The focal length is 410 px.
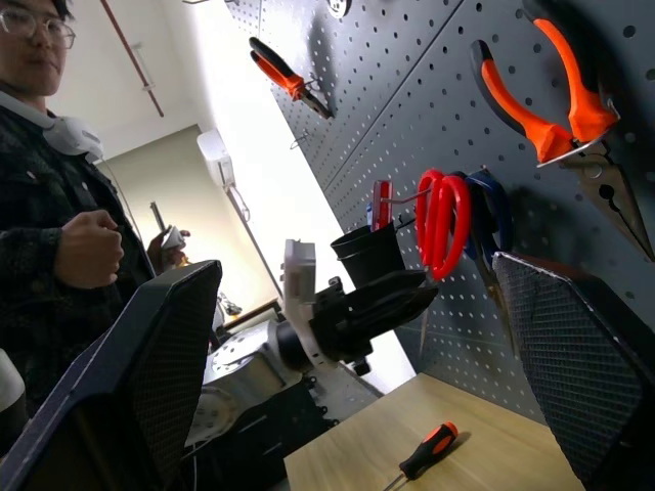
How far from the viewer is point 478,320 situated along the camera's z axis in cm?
45.9

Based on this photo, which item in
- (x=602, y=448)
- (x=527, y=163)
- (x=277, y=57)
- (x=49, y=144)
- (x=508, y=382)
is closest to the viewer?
(x=602, y=448)

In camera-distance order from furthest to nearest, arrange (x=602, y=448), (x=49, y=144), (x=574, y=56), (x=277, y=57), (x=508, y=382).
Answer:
1. (x=49, y=144)
2. (x=277, y=57)
3. (x=508, y=382)
4. (x=574, y=56)
5. (x=602, y=448)

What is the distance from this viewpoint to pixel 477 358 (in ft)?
1.675

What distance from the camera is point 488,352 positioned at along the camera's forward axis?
473 mm

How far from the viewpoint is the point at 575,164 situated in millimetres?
218

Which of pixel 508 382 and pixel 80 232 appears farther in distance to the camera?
pixel 80 232

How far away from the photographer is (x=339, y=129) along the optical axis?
57.5 cm

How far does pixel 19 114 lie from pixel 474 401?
1038 millimetres

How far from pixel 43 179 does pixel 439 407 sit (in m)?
0.855

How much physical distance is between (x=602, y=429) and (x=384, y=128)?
42.3 cm

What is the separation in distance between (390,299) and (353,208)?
0.346m

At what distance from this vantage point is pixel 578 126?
0.210 meters

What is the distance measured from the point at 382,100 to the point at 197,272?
38.8cm

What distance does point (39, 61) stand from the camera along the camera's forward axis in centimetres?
85.6

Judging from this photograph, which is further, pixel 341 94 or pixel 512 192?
pixel 341 94

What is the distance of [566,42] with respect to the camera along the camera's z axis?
20.7 cm

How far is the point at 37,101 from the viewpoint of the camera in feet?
2.914

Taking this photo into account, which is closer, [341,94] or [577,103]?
[577,103]

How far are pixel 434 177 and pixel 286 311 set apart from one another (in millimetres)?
170

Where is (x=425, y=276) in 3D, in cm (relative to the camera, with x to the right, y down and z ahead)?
(8.7, 2.8, 34.0)

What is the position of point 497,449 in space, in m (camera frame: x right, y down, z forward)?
(0.202, 0.238, 0.459)

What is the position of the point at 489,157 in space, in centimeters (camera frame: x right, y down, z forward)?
(13.2, -6.8, 31.7)
